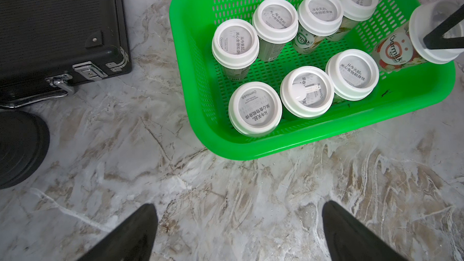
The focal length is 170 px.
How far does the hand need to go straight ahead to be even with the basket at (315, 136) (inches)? approx. 4 inches
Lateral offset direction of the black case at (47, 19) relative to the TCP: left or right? left
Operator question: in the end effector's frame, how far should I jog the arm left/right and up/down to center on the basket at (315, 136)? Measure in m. 0.09 meters right, 0.03 meters down
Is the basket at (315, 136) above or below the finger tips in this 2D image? above
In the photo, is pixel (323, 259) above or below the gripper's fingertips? below
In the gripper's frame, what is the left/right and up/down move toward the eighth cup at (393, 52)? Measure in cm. 22 centimeters right, 5 centimeters up
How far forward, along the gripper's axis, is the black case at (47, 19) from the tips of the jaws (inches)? approx. 9 inches
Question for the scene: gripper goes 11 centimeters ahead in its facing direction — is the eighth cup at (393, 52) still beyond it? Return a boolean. true
